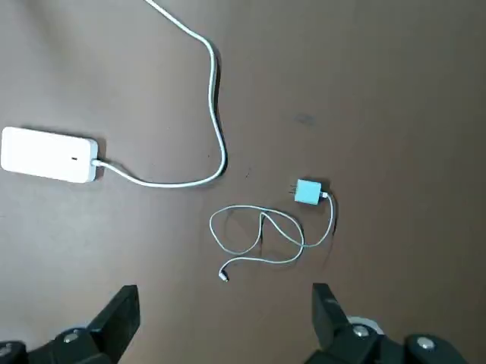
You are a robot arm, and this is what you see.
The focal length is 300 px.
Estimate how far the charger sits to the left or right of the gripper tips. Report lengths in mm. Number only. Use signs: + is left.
-129

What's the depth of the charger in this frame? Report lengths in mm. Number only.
555

